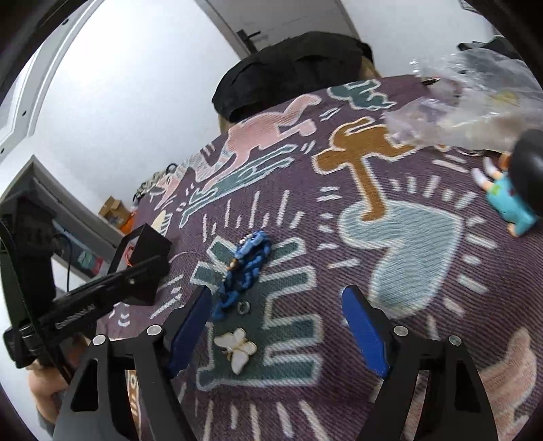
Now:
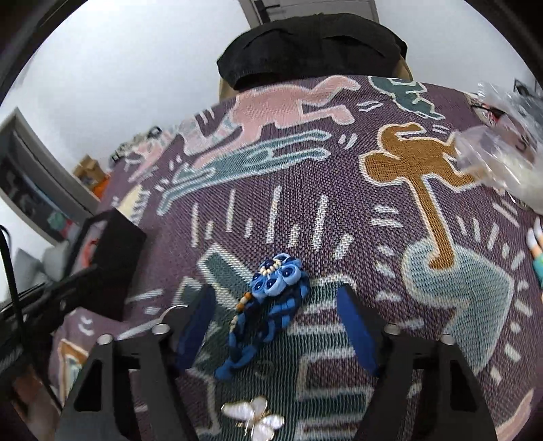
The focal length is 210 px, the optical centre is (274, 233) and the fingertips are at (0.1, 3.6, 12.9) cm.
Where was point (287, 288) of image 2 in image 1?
[254, 249]
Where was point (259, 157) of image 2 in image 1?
[247, 174]
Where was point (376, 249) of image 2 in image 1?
[319, 216]
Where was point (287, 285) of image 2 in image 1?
[253, 245]
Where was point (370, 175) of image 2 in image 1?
[320, 168]
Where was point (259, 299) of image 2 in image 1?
[239, 260]
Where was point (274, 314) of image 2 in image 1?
[248, 268]
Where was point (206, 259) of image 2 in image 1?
[211, 247]
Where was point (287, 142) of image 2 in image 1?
[266, 159]
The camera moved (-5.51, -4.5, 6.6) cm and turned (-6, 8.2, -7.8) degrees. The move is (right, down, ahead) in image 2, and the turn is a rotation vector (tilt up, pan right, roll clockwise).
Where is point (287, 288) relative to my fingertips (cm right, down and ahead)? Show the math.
In image 1: (254, 249)
Lens distortion: small
With the camera's turn undone = (254, 249) rotated by (6, -8.2, 7.8) degrees = (223, 222)
Parallax in y = 222 − 288 = -66 px
Pixels from centre = 222 − 233 = -11 px
Depth = (focal length × move down − pixels from centre × move ahead) / parallax = (210 × (-4.5) − (-11) × 6.6) / (-66) = (-945 − (-72.6)) / (-66) = -872.4 / (-66) = 13.2 cm
Right of the camera = (x − centre x) × depth / focal length = (287 − 274) × 13.2 / 210 = 0.8 cm
Down from the camera = (y − centre y) × depth / focal length = (288 − 233) × 13.2 / 210 = 3.5 cm
From the fingertips = (right, down, depth) − fingertips = (0.8, 3.5, 13.2) − (0.1, 3.6, 12.9) = (0.7, -0.1, 0.3) cm
Between the fingers? yes
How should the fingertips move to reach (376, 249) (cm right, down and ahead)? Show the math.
In image 1: (319, 216)
Lens distortion: too large to triangulate
Depth by eye ≈ 13.8 cm
Right of the camera ≈ 7.3 cm
Down from the camera ≈ 1.1 cm
From the fingertips = (right, down, depth) − fingertips = (7.3, 1.1, 13.8) − (0.1, 3.6, 12.9) = (7.2, -2.5, 0.9) cm
Between the fingers? no
